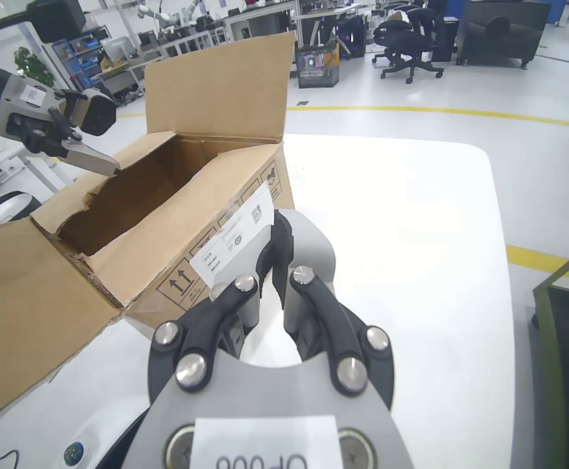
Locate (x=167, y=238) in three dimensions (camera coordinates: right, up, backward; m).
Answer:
(-0.098, -0.009, -0.193)

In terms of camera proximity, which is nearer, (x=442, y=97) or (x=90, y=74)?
(x=442, y=97)

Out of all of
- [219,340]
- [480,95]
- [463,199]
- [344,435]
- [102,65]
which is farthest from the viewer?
[102,65]

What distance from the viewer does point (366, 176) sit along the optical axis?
1.397 ft

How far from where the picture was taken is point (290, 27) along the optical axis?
2999 mm

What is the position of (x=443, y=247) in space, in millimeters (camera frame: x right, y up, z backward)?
(242, -28, -294)

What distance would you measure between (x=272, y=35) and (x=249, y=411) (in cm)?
30.5

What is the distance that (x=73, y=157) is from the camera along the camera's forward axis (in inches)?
8.12

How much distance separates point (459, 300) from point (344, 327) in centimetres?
27.5

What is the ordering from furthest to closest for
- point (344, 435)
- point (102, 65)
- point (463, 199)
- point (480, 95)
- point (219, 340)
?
point (102, 65)
point (480, 95)
point (463, 199)
point (219, 340)
point (344, 435)

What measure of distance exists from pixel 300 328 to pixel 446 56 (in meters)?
3.65

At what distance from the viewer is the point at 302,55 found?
7.887ft

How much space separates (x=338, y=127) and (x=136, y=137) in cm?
262.7

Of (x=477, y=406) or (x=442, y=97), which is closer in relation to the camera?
(x=477, y=406)

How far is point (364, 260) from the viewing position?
1.018 ft

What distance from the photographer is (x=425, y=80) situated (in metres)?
2.08

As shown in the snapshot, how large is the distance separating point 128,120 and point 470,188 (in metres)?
4.57

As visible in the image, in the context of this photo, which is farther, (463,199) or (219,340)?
(463,199)

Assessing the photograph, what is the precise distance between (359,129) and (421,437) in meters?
1.91

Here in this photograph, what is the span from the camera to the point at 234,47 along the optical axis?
24.0 cm

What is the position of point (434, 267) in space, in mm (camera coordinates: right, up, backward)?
(217, -53, -279)

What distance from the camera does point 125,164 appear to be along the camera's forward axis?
1.003 feet

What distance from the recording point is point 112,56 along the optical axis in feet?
13.03
